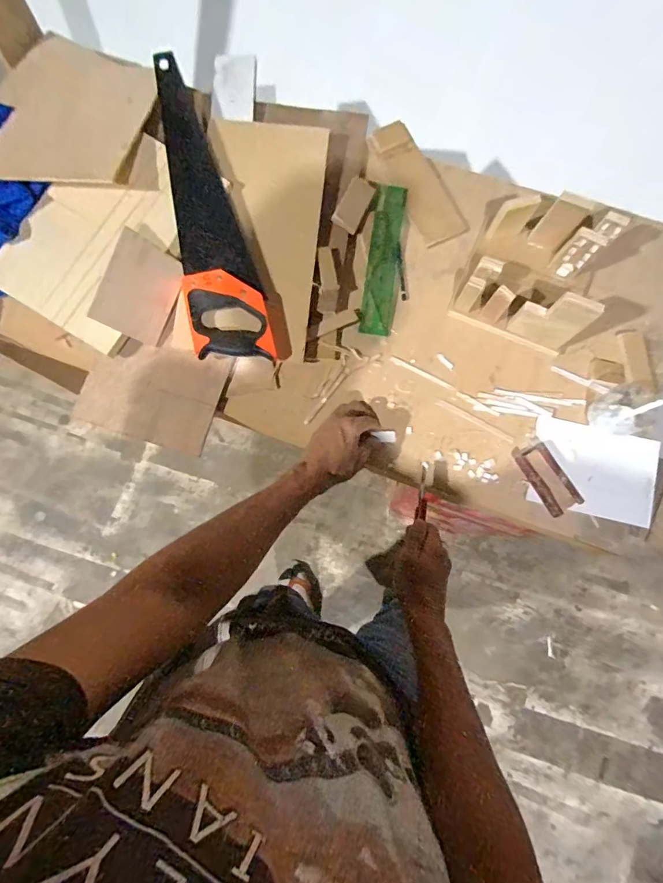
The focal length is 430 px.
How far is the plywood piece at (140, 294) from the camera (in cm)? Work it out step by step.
Endpoints: (157, 247), (121, 333)
Actual size ≈ 12.9 cm
Size in pixels = sqrt((157 - 121)^2 + (333 - 247)^2) = 93 px
Distance from the camera = focal length * actual size / size in pixels = 430 * 12.9 / 93 = 59.6 cm
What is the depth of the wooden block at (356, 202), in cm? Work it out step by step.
Endpoints: (366, 180), (341, 229)
Actual size ≈ 8.7 cm
Size in pixels = sqrt((366 - 341)^2 + (229 - 180)^2) = 55 px
Distance from the camera = focal length * actual size / size in pixels = 430 * 8.7 / 55 = 68.0 cm
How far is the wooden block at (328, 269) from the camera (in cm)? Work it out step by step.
Endpoints: (322, 247), (330, 291)
Actual size ≈ 6.8 cm
Size in pixels = sqrt((330 - 322)^2 + (291 - 247)^2) = 45 px
Distance from the camera = focal length * actual size / size in pixels = 430 * 6.8 / 45 = 65.0 cm
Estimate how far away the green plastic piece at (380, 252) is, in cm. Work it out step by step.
Endpoints: (397, 186), (376, 336)
Actual size ≈ 23.7 cm
Size in pixels = sqrt((397 - 376)^2 + (336 - 186)^2) = 151 px
Distance from the camera = focal length * actual size / size in pixels = 430 * 23.7 / 151 = 67.5 cm
